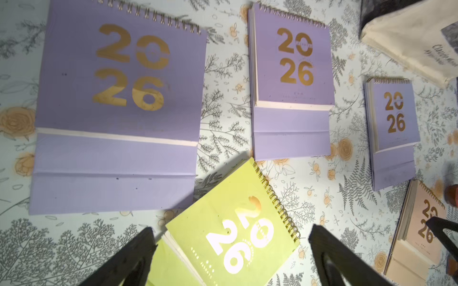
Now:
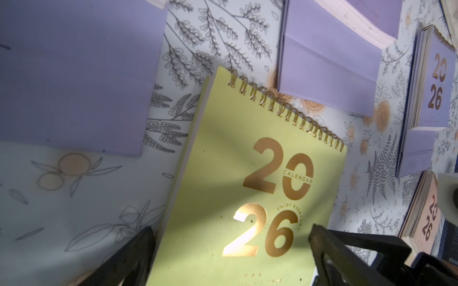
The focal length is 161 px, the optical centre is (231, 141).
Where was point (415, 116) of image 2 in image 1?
[376, 143]
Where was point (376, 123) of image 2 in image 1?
[339, 156]
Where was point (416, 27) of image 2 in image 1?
[361, 79]
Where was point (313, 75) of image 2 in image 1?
[276, 144]
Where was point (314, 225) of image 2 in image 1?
on the gripper
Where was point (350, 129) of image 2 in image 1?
[315, 166]
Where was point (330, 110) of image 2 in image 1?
[295, 158]
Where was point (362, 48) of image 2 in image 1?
[311, 116]
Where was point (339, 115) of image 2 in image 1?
[303, 160]
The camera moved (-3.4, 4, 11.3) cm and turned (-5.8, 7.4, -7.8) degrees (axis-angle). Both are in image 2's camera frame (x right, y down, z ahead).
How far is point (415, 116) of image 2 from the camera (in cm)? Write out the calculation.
In image 1: (376, 143)
Lens distortion: small
With the camera's turn undone = (376, 143) rotated by (5.8, -7.4, 7.8) degrees = (342, 144)
Disparity in x = 342 - 415 = -73 px
Pixels from centre = 342 - 231 = 111 px
Depth = (focal length · move right - pixels from centre · move ahead) / disparity = (161 · (-3.4) - 111 · 11.3) / (-73) = (-547.4 - 1254.3) / (-73) = -1801.7 / (-73) = 24.7 cm
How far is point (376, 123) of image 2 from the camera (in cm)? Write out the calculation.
In image 1: (339, 156)
Lens distortion: small
With the camera's turn undone = (339, 156) rotated by (5.8, -7.4, 7.8) degrees = (309, 151)
Disparity in x = 309 - 376 = -67 px
Pixels from centre = 309 - 231 = 78 px
Depth = (focal length · move right - pixels from centre · move ahead) / disparity = (161 · (-3.4) - 78 · 11.3) / (-67) = (-547.4 - 881.4) / (-67) = -1428.8 / (-67) = 21.3 cm
